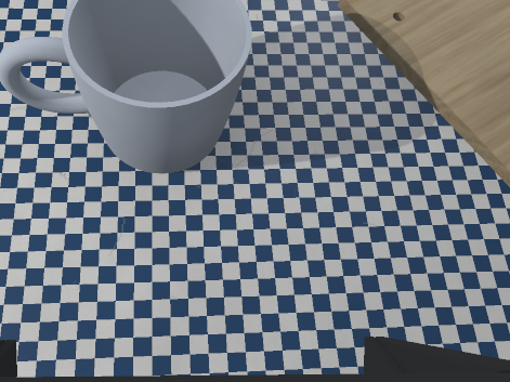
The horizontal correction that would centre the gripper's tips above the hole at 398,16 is 0.236 meters.
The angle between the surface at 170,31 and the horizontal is 83 deg.
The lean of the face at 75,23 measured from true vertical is 3 deg.
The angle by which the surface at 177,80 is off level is 0 deg.
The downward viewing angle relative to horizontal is 64 deg.
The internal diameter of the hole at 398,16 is 0.007 meters.
